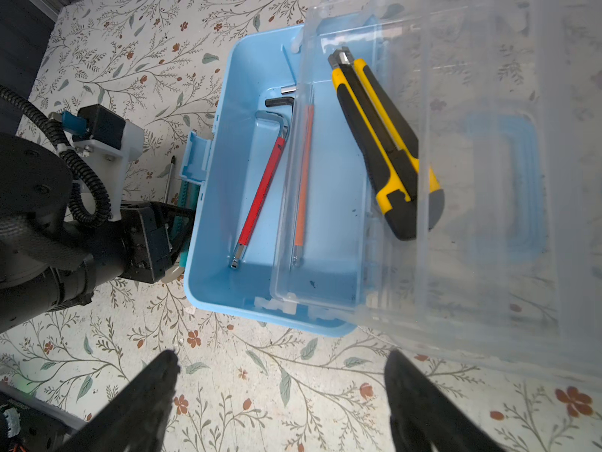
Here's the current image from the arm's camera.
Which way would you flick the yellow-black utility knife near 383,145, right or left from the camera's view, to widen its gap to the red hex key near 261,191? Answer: right
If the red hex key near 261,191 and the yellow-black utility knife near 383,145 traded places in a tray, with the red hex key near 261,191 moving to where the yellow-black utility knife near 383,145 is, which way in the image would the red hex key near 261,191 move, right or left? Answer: right
